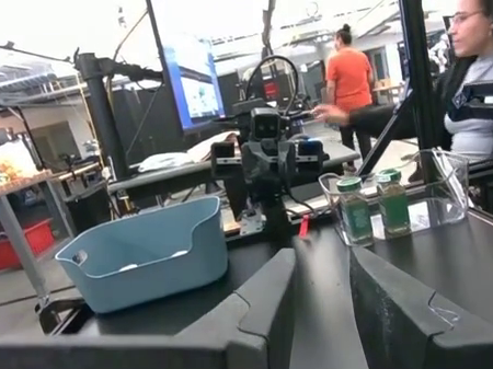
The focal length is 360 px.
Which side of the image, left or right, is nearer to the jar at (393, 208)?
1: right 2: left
1

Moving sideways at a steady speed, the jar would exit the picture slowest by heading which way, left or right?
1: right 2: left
2

